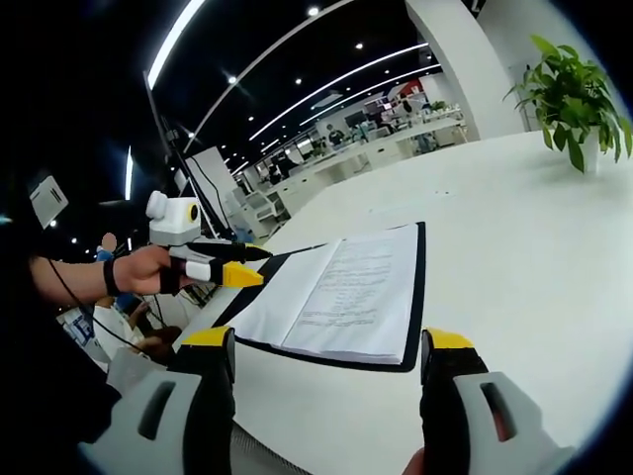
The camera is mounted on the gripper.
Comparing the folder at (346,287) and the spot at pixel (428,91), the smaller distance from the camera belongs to the folder at (346,287).
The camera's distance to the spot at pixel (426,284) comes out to 0.3 m.
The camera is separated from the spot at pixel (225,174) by 4.4 m.
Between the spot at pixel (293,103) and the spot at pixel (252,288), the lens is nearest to the spot at pixel (252,288).
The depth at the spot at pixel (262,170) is 5.4 m.
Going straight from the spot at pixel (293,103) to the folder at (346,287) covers 5.7 m.
